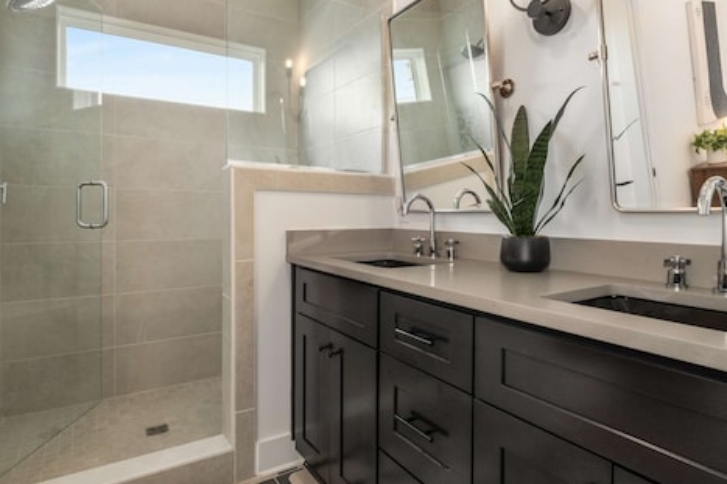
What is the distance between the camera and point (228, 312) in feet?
6.05

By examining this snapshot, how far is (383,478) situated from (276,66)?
6.19ft

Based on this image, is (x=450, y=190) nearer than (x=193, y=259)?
Yes

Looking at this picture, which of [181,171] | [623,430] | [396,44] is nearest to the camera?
[623,430]

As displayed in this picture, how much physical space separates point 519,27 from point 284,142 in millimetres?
1173

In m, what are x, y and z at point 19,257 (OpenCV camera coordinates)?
(-1.64, 0.07, 2.15)

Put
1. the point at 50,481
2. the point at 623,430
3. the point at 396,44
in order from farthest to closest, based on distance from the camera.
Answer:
the point at 396,44 → the point at 50,481 → the point at 623,430

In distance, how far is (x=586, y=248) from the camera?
1.29 metres

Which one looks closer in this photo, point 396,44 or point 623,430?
point 623,430

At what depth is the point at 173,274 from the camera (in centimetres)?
277

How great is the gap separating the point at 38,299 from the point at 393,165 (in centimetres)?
187

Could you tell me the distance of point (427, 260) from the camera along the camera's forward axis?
1808mm

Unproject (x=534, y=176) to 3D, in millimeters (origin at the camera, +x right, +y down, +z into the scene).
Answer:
(539, -208, 1308)

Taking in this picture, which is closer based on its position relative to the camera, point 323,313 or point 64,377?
point 323,313

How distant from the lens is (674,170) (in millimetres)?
1077

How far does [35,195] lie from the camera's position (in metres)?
2.14

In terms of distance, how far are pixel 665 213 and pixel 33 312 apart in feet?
8.78

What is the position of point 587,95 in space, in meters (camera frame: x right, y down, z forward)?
(0.70, -0.46, 1.28)

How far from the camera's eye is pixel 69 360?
2.32m

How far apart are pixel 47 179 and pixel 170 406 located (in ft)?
4.42

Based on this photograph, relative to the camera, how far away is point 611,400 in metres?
0.70

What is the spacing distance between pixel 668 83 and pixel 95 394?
9.64ft

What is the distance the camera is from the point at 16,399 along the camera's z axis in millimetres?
2160
